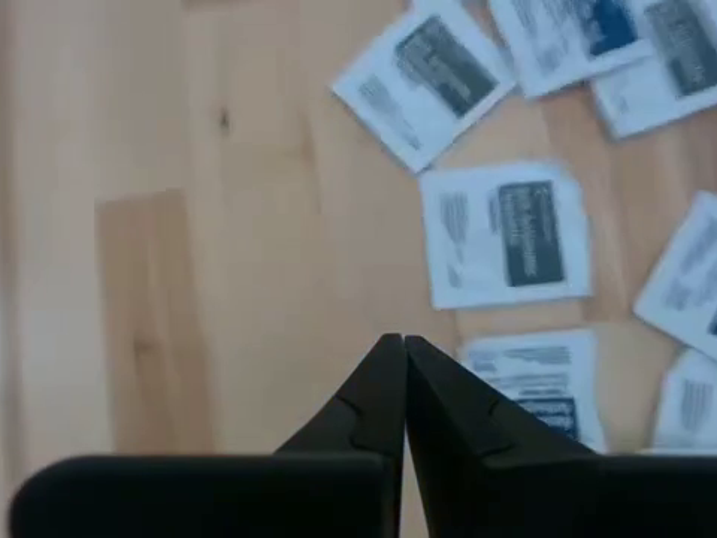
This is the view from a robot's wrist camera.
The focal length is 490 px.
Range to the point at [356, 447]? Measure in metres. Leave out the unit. 0.059
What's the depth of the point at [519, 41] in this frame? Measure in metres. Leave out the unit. 0.179
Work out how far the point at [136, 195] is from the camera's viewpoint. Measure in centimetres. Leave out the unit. 19.2
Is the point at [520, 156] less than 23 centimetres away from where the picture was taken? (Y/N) Y
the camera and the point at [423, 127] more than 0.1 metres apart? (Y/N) Y
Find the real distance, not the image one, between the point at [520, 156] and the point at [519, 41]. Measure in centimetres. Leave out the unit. 4.3
